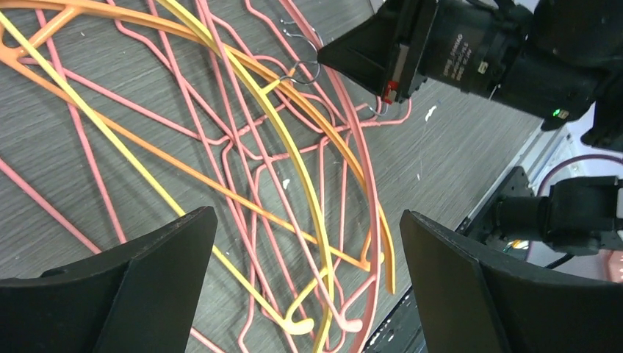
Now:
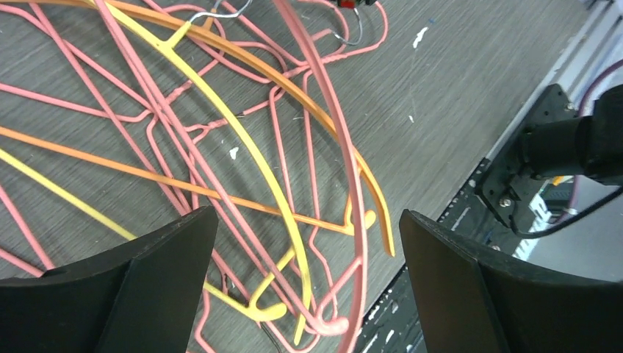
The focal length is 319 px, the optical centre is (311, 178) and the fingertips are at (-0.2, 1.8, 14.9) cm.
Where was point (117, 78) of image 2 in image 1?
[208, 104]
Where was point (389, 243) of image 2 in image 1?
[391, 282]
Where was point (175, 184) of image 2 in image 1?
[242, 202]
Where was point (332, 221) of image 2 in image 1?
[351, 255]
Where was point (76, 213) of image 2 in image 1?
[153, 216]
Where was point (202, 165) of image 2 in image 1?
[261, 189]
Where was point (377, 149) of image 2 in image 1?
[392, 198]
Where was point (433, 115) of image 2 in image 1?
[434, 176]
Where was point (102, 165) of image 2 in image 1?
[188, 173]
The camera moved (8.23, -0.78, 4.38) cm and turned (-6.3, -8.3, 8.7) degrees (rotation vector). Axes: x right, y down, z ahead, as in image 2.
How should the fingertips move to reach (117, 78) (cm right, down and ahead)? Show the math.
Same point in image 1: (208, 104)
Lens distortion: small
Corrected for the turn = (208, 104) rotated by (6.3, 8.3, -8.7) degrees = (242, 83)
Parallax in x = 242 - 117 = 125 px
Pixels from centre = 242 - 311 = -69 px
Depth = (focal length * move right - pixels from centre * move ahead) / parallax = (319 * 8.23 - (-69) * 4.38) / 125 = (2625.37 - (-302.22)) / 125 = 2927.59 / 125 = 23.4 cm
Right of the camera ~ -14.4 cm
Down from the camera ~ -7.5 cm
Offset = (right, down, depth) - fingertips = (-14.4, -7.5, 23.4) - (-0.2, 1.8, 14.9) = (-14.2, -9.3, 8.5) cm
Between the fingers? no
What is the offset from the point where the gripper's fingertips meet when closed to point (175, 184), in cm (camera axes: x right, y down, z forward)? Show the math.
Same point in image 1: (242, 202)
Lens distortion: small
Corrected for the turn = (242, 202) rotated by (6.3, 8.3, -8.7) degrees = (291, 173)
Parallax in x = 291 - 175 = 116 px
Pixels from centre = 291 - 311 = -20 px
Depth = (focal length * move right - pixels from centre * move ahead) / parallax = (319 * 8.23 - (-20) * 4.38) / 116 = (2625.37 - (-87.6)) / 116 = 2712.97 / 116 = 23.4 cm
Right of the camera = (x - centre x) * depth / focal length = (175 - 311) * 23.4 / 319 = -10.0 cm
Down from the camera = (y - centre y) * depth / focal length = (184 - 178) * 23.4 / 319 = 0.4 cm
Offset = (right, down, depth) - fingertips = (-10.0, 0.4, 23.4) - (-0.2, 1.8, 14.9) = (-9.8, -1.4, 8.5) cm
Between the fingers? no
